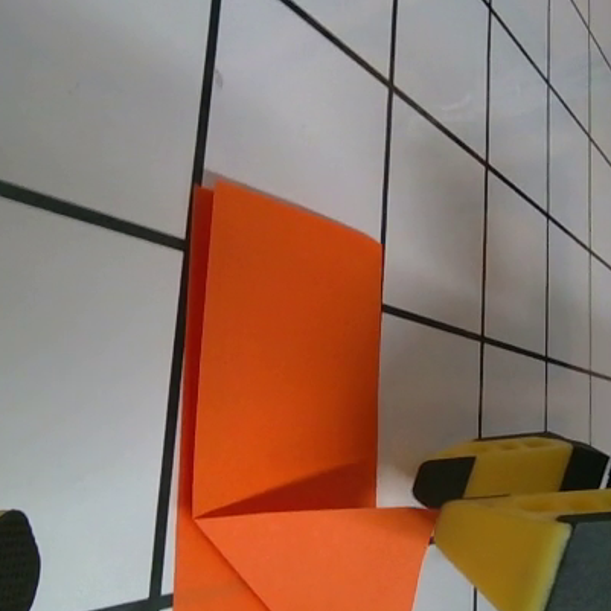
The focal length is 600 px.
What side-to-side motion aligns the claw with the paper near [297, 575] (inches)?
Answer:
Left: 0.3 inches.
On the wrist camera, does the arm need to shift up or down to be pointed dead at the paper?
Answer:
Down.
In the direction the gripper is pointing, how far off is the paper (inches)?
Answer:
2.9 inches.
